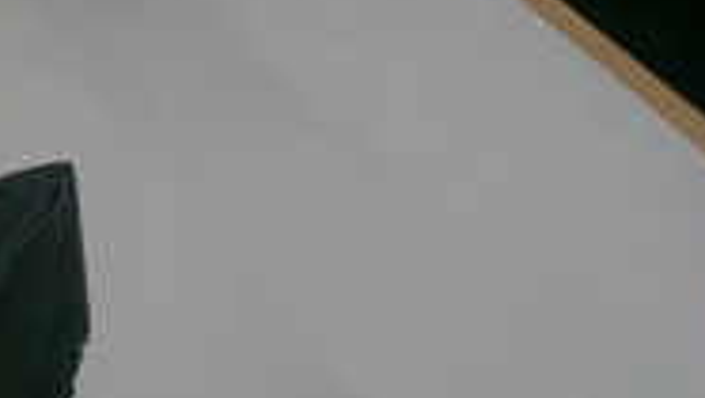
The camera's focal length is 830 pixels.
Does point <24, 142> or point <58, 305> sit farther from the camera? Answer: Point <24, 142>.
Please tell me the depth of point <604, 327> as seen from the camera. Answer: 29.5 cm.
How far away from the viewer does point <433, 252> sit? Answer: 28.5 cm.
